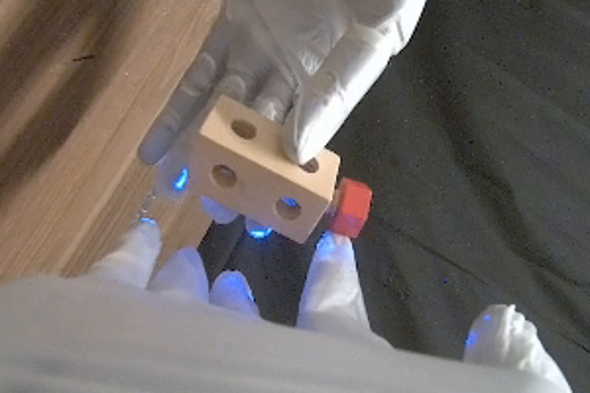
From the image, estimate how long the wooden block at <242, 171> really is.
approximately 2.6 in
Depth estimate for the wooden block at <242, 171>, please.
approximately 7.9 in
